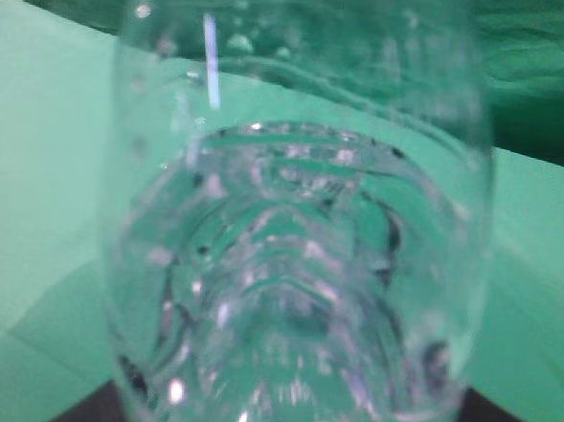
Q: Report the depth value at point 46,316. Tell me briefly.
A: Maybe 25.3 cm.
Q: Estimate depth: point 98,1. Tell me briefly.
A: About 59.2 cm from the camera.
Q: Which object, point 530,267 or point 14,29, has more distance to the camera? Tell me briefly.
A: The farther one is point 14,29.
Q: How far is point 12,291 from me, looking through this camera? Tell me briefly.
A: That's 26.4 cm.
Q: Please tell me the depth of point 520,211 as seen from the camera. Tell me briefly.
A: Around 34.9 cm.
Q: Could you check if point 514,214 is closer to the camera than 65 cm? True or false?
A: True
